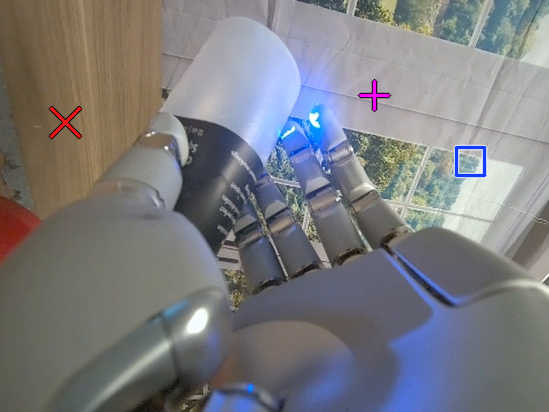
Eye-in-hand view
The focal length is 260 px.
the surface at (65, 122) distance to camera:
27.3 centimetres.
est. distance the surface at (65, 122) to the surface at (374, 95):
40.6 centimetres.
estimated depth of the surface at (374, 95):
41.7 centimetres.
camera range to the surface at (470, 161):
44.6 centimetres.
